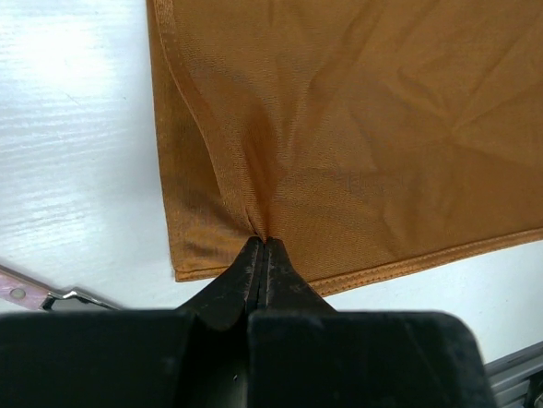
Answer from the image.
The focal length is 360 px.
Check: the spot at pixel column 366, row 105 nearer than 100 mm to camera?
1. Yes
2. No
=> 2. No
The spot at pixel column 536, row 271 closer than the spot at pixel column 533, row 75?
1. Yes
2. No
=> 2. No
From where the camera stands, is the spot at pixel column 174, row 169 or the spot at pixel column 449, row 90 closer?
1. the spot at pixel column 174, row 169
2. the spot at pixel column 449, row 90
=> 1. the spot at pixel column 174, row 169
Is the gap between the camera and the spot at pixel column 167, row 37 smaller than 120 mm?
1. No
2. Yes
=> 1. No
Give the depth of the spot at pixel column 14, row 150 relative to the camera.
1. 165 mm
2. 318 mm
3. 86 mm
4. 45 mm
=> 1. 165 mm
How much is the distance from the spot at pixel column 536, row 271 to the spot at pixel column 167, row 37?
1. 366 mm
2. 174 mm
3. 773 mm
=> 1. 366 mm
